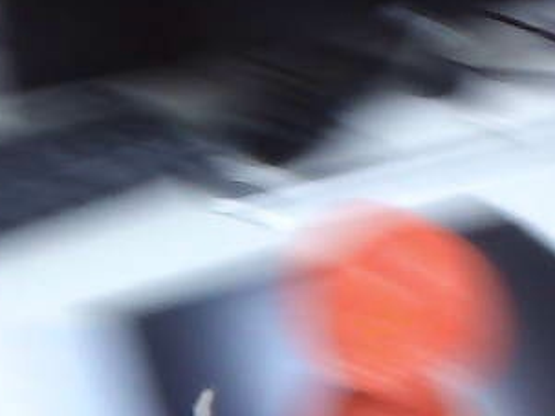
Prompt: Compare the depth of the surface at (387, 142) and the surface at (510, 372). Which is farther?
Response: surface at (387, 142)

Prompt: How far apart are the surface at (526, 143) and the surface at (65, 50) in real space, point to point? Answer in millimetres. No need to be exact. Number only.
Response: 330

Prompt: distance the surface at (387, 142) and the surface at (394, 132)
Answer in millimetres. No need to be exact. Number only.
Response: 19

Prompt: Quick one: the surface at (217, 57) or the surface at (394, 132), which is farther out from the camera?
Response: surface at (394, 132)

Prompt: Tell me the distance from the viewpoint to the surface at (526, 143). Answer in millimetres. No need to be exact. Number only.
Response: 595

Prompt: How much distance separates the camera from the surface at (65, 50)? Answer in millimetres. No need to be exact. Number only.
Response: 458

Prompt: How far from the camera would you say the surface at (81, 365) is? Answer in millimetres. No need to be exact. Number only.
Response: 398

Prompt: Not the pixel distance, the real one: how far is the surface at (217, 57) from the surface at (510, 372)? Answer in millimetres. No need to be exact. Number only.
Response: 241

